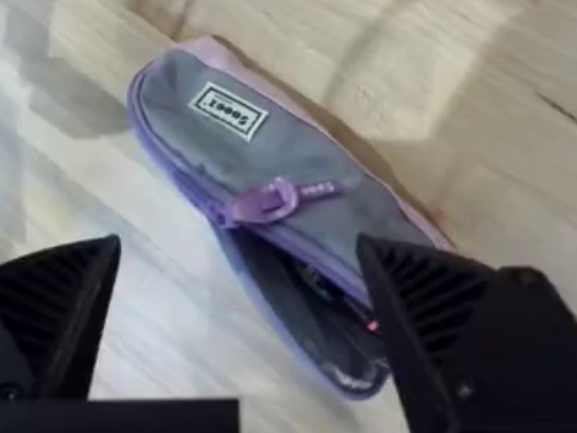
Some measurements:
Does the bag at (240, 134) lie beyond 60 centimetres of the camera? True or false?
False
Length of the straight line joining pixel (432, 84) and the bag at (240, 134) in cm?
11.0 centimetres
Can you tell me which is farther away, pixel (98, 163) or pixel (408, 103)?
Pixel (98, 163)
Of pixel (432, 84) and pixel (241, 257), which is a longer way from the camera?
Pixel (432, 84)
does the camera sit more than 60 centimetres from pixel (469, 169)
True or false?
False
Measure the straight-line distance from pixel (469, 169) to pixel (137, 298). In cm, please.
26.2 centimetres
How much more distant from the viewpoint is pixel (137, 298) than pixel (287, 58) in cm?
9.7 centimetres
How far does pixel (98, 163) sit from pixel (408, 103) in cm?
22.6 centimetres
